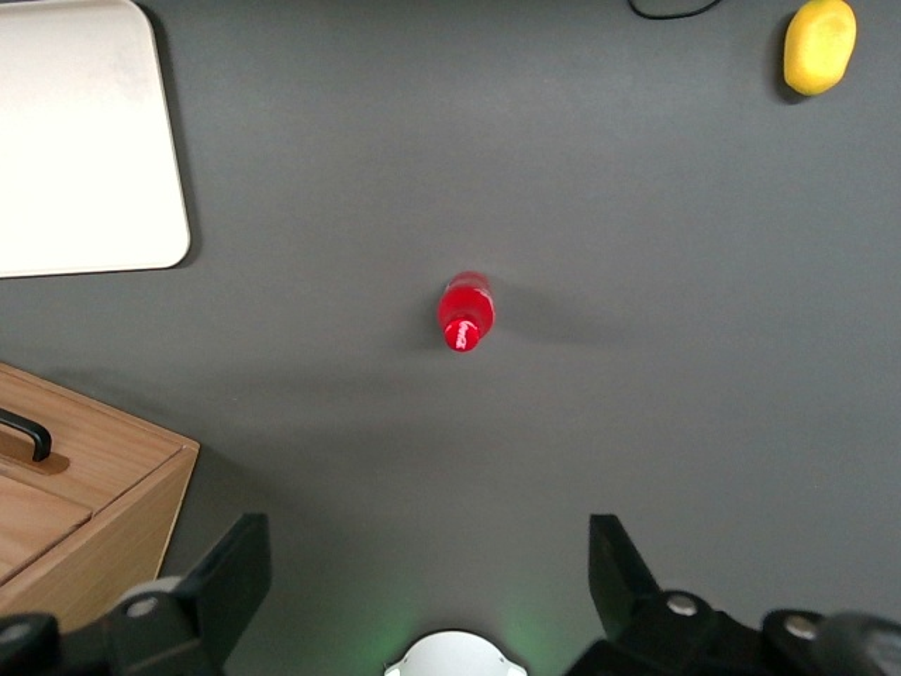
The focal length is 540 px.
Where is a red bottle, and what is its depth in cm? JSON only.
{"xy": [468, 306], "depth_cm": 46.2}
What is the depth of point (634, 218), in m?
0.582
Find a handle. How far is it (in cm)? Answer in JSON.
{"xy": [14, 421], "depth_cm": 52.3}
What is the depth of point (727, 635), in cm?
9.3
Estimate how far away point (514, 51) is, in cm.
54.4
